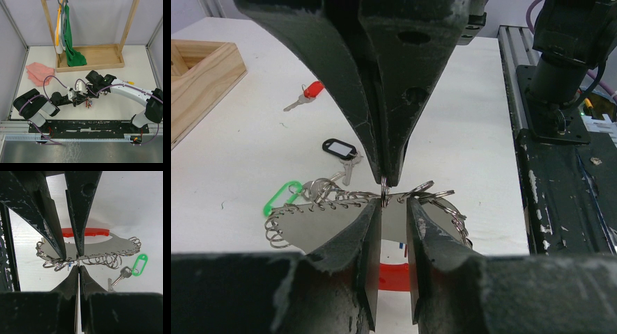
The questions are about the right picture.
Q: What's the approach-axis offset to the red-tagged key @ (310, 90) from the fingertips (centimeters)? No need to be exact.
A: I'd say 28cm.
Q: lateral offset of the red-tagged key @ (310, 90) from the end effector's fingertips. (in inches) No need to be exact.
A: My estimate is 5in to the left.
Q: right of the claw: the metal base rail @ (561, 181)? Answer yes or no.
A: Yes
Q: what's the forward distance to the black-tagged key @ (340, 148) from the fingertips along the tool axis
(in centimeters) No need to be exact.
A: Around 15cm forward.
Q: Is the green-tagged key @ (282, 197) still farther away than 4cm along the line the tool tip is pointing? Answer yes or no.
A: Yes
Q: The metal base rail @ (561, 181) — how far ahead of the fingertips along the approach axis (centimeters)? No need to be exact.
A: Something like 10cm.
